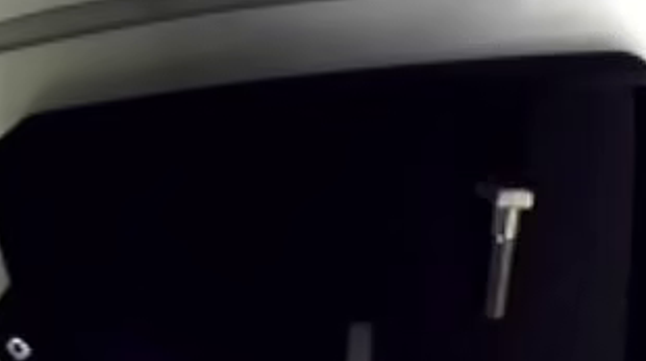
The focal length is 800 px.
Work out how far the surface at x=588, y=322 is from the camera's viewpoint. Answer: Close to 23.5 centimetres.
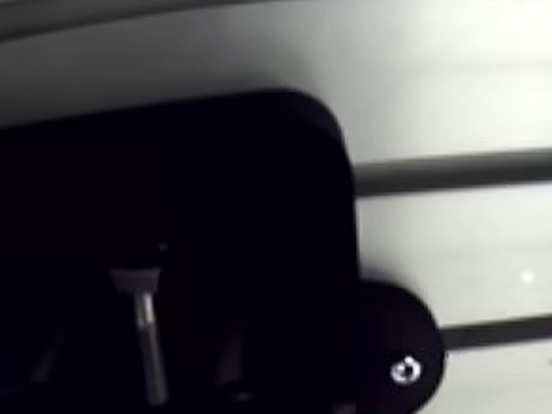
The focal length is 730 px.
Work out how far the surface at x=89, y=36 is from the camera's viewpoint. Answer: Close to 15.6 centimetres.
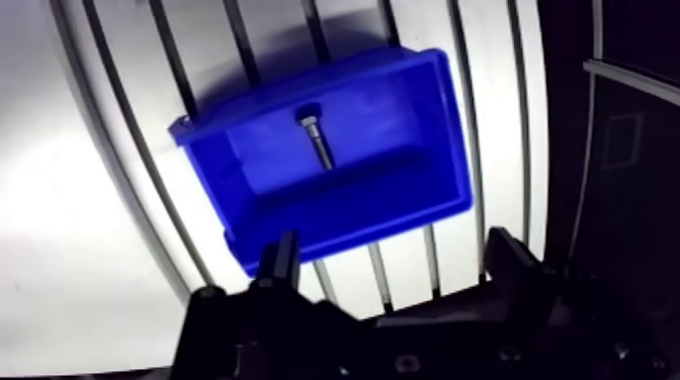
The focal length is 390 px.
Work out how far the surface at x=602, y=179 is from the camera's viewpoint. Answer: Close to 144.2 centimetres.
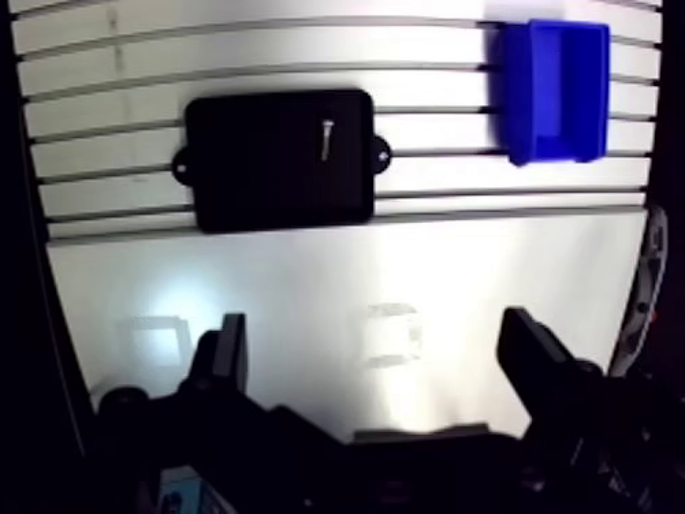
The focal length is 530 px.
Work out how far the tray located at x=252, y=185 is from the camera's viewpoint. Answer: Close to 56.6 centimetres.
